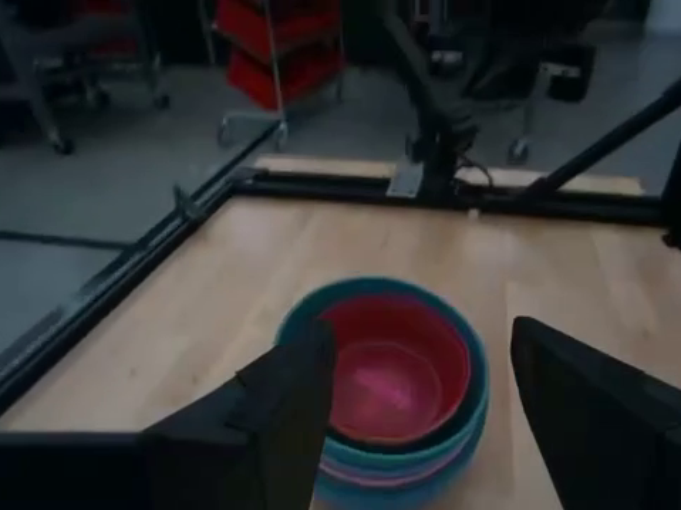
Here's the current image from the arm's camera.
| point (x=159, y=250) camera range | 67.4 cm. |
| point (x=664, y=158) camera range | 230.3 cm. |
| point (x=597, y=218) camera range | 69.1 cm. |
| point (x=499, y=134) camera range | 282.3 cm. |
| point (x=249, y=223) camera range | 75.1 cm. |
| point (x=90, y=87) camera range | 358.0 cm. |
